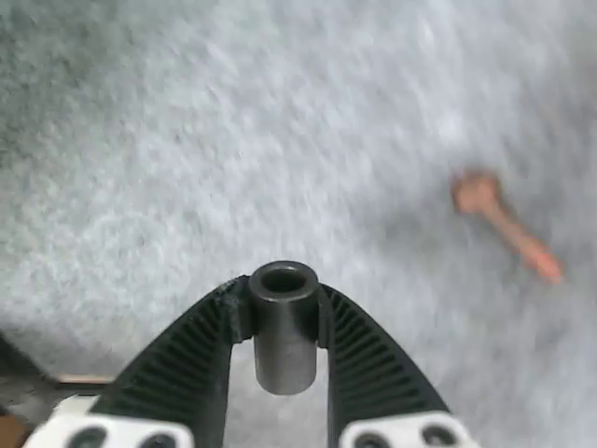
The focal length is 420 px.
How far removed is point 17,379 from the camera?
23.0 cm

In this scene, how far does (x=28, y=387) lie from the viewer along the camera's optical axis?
0.765 feet

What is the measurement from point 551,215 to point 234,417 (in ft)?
0.664

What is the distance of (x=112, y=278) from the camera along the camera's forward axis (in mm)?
208

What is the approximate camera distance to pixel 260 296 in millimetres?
118

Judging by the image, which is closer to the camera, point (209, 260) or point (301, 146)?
point (301, 146)

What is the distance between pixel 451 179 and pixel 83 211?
0.547ft

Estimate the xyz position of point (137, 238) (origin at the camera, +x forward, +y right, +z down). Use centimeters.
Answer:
(19.9, -8.0, 0.7)

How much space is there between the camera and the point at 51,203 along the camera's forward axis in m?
0.191

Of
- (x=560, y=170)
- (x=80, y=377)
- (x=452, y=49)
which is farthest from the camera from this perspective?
(x=80, y=377)

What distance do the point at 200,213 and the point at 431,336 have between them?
13.5 centimetres

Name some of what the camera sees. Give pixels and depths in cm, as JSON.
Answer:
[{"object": "dark cylindrical sleeve", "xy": [284, 329], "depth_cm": 12.0}, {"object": "copper bolt", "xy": [504, 225], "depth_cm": 18.4}]

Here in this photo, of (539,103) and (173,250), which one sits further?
(173,250)

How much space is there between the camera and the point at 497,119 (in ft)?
0.572

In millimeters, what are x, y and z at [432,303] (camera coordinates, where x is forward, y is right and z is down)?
(215, 64, 40)

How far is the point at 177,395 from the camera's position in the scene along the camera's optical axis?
8.5cm

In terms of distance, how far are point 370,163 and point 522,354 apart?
13.9cm

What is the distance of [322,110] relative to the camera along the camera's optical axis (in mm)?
173
